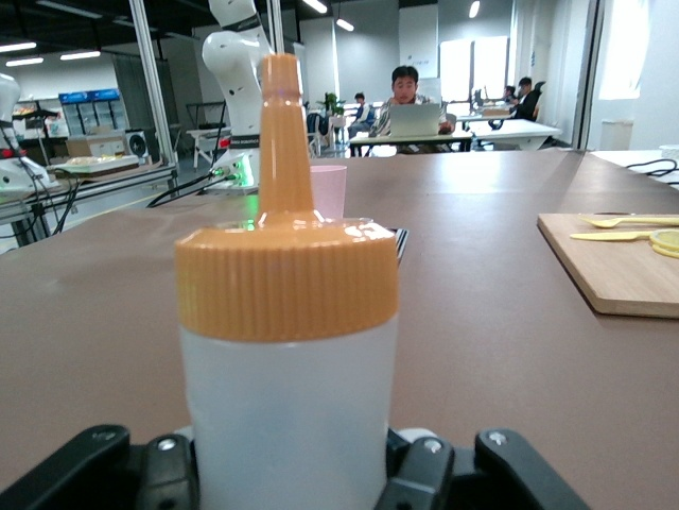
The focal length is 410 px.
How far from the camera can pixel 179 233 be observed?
30.04 inches

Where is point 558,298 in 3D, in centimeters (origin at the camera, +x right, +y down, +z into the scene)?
(22.8, 4.3, 43.1)

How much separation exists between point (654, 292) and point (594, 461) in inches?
9.29

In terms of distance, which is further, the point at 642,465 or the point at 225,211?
the point at 225,211

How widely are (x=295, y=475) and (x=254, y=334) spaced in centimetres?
3.2

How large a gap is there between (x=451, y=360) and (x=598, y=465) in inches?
4.89

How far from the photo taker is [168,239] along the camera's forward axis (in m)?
0.722

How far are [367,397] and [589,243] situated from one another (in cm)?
54.7

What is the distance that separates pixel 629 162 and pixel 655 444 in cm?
126.1

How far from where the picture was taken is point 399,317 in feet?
1.356

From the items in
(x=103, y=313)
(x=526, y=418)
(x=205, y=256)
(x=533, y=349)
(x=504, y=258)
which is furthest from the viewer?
(x=504, y=258)

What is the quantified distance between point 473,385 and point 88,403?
29.4 cm

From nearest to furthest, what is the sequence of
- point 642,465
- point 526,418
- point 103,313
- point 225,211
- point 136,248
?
point 642,465
point 526,418
point 103,313
point 136,248
point 225,211

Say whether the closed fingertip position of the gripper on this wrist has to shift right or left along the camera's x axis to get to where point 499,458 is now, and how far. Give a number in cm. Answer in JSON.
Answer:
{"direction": "right", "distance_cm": 4.7}

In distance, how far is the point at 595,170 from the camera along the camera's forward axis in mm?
1125

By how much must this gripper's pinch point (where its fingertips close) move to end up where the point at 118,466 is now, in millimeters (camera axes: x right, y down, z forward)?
(-44, -8, -65)

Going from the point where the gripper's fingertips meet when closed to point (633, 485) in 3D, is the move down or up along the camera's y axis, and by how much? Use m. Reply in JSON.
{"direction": "down", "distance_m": 0.063}

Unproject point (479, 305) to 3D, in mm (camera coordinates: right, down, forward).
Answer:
(142, 50, 426)

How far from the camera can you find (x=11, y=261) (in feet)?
2.157

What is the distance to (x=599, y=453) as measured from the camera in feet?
0.789

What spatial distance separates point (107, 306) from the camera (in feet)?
1.559

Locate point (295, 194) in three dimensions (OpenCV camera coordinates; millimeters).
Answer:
(-11, -14, 96)

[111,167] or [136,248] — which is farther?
[111,167]

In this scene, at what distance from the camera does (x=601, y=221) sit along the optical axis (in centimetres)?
59.8

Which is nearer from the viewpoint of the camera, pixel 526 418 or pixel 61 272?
pixel 526 418

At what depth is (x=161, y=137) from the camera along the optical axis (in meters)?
1.976

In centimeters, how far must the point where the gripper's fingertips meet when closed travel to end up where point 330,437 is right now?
8.4
